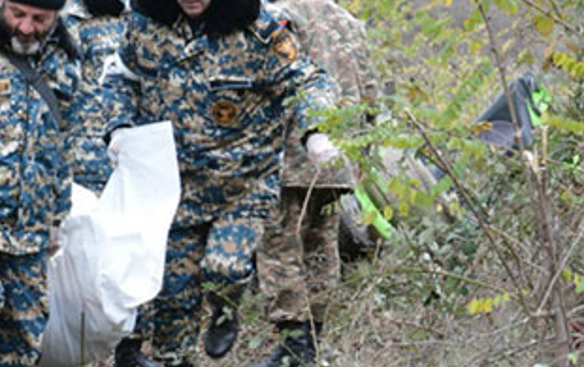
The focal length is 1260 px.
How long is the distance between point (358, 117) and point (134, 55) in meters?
1.84

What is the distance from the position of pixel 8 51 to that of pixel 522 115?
10.5ft

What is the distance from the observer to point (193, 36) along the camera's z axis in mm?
4487

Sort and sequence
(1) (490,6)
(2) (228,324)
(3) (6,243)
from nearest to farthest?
(1) (490,6) < (3) (6,243) < (2) (228,324)

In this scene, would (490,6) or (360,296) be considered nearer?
(490,6)

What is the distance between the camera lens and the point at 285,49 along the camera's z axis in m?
4.49

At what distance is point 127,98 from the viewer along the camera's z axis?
4.60 metres

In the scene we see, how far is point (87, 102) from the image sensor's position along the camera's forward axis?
572 centimetres

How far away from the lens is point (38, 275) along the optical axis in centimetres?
421

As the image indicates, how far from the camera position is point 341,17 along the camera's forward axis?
222 inches

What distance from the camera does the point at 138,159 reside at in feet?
14.4

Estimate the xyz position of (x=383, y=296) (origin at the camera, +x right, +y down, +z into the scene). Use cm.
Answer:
(33, 41, 454)

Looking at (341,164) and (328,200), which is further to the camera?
(328,200)

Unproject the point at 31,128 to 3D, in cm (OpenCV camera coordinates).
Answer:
(-85, -18, 412)

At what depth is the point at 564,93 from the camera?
4.53 m

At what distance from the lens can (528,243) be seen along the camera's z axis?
12.2 ft

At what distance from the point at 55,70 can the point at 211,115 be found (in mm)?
609

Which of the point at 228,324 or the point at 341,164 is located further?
the point at 228,324

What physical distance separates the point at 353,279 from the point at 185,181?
131 centimetres

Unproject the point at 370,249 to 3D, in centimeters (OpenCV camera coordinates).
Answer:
(42, 35, 671)

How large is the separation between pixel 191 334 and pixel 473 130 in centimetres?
202

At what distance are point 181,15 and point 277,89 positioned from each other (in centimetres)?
43

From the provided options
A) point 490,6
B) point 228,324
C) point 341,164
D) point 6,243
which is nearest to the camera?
point 490,6
